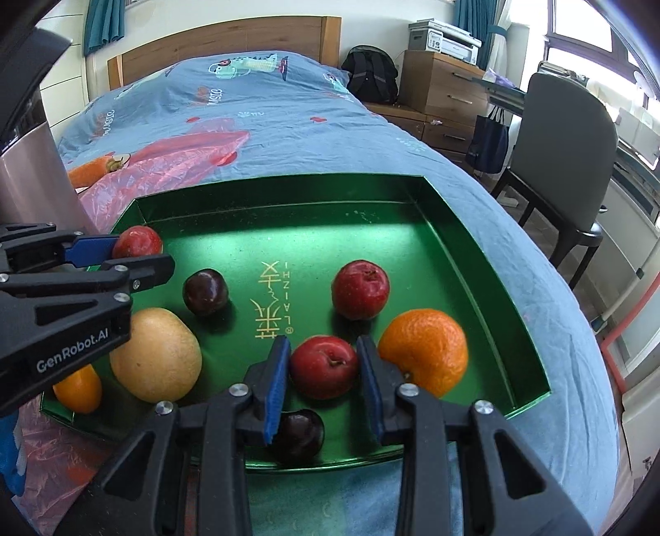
Operator: What is the distance between the camera and pixel x=395, y=169?
Robot: That's 30.2 cm.
Operator: Given the smaller red apple seen at x=323, y=366 and the green tray seen at x=288, y=214, return the one farther from the camera.
Robot: That's the green tray.
Operator: Do you think the yellow pear seen at x=156, y=354 or pixel x=149, y=182 is closer to the camera?
Robot: That would be the yellow pear seen at x=156, y=354.
Operator: Out of the large red apple seen at x=137, y=240 and the pink plastic bag seen at x=186, y=152, which one is the farther away?
Robot: The pink plastic bag, it's more distant.
